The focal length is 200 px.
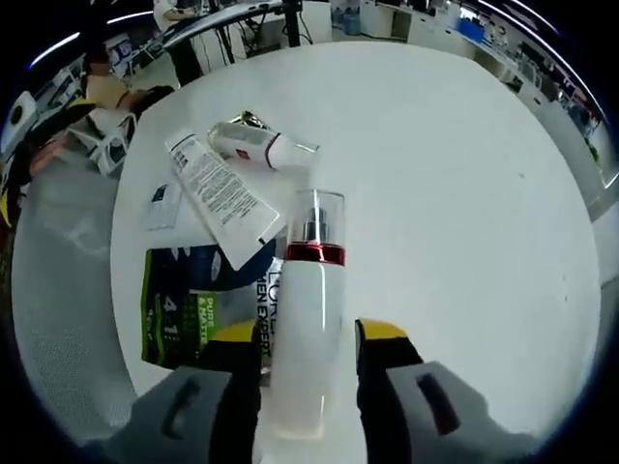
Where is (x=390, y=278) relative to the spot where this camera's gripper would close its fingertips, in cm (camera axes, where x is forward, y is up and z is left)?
(1.7, 1.9, -5.2)

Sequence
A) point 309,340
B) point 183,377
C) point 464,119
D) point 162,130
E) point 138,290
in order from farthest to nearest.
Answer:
point 162,130
point 464,119
point 138,290
point 309,340
point 183,377

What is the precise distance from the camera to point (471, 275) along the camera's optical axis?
0.450ft

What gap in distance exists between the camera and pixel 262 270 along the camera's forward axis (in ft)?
0.496

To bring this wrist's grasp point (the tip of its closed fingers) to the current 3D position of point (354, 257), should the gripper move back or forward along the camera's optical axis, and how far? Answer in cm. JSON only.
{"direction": "forward", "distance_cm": 2.5}

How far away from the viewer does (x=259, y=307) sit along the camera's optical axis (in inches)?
5.56

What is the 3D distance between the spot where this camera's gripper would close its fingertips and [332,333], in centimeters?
2.0

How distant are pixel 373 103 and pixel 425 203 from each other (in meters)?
0.155

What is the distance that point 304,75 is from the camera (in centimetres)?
26.0

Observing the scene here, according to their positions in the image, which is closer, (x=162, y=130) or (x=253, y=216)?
(x=253, y=216)

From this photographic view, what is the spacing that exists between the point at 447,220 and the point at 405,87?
24.0 centimetres

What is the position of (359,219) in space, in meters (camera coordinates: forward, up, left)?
(0.164, 0.009, -0.043)

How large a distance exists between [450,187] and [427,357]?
0.164 metres

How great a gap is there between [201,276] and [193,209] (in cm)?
7.1

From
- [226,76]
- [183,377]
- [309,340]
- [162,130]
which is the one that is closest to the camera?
[183,377]

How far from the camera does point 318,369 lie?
0.333 ft

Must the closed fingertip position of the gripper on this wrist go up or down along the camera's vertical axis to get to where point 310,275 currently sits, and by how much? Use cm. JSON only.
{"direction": "up", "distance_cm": 3.0}

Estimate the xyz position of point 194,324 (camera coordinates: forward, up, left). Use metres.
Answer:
(0.137, -0.077, 0.093)

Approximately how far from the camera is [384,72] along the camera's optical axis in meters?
0.262

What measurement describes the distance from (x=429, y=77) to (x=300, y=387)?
1.636 feet

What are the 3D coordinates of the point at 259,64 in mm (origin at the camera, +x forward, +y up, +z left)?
(297, 334, 96)

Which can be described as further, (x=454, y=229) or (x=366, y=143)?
(x=366, y=143)

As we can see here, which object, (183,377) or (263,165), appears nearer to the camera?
(183,377)

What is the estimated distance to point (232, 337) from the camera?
8.1 centimetres

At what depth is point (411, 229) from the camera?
0.517ft

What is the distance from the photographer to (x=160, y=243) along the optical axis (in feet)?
0.558

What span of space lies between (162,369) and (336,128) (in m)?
0.312
